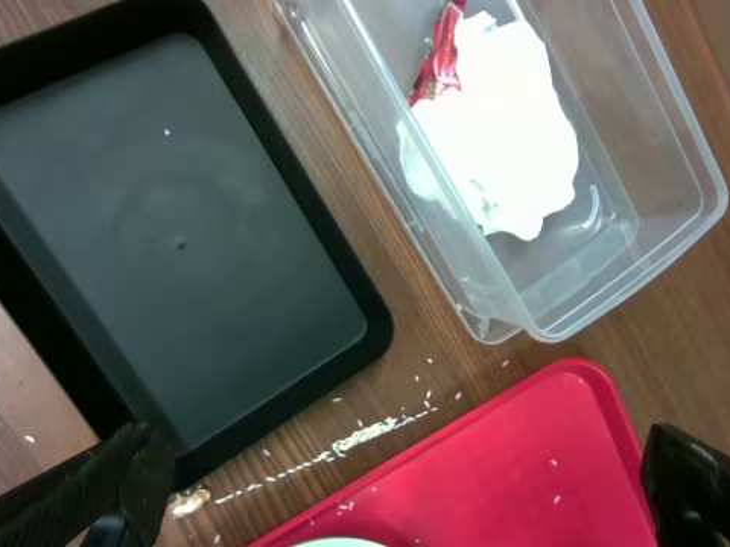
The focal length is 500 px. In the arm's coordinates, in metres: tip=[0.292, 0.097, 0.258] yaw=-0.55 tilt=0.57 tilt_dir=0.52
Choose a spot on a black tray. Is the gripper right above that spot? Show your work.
Black tray: pixel (178, 280)
Going straight down, the gripper lands at: (291, 335)
Gap right in the image ≈ -0.076 m
Gap up in the image ≈ 0.038 m
Image right, in the arm's axes = (cos(yaw), sin(yaw)) = (cos(-0.55), sin(-0.55)) = (0.853, -0.523)
Image up, in the arm's axes = (-sin(yaw), cos(yaw)) = (0.523, 0.853)
Move = gap right * image right + gap up * image up = -0.076 * (0.853, -0.523) + 0.038 * (0.523, 0.853) = (-0.045, 0.072) m
New position = tip + move = (0.292, 0.097) + (-0.045, 0.072) = (0.247, 0.169) m
Length of the move = sqrt((-0.045)^2 + 0.072^2) = 0.085 m
Lined up (within 0.02 m)? 0.085 >= 0.02, so no
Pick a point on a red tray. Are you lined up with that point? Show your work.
Red tray: pixel (522, 476)
Going straight down, the gripper lands at: (291, 335)
Gap right in the image ≈ 0.188 m
Gap up in the image ≈ -0.118 m
Image right, in the arm's axes = (cos(yaw), sin(yaw)) = (cos(-0.55), sin(-0.55)) = (0.853, -0.523)
Image up, in the arm's axes = (-sin(yaw), cos(yaw)) = (0.523, 0.853)
Move = gap right * image right + gap up * image up = 0.188 * (0.853, -0.523) + (-0.118) * (0.523, 0.853) = (0.099, -0.199) m
New position = tip + move = (0.292, 0.097) + (0.099, -0.199) = (0.391, -0.102) m
Length of the move = sqrt(0.099^2 + (-0.199)^2) = 0.222 m
Lined up (within 0.02 m)? 0.222 >= 0.02, so no
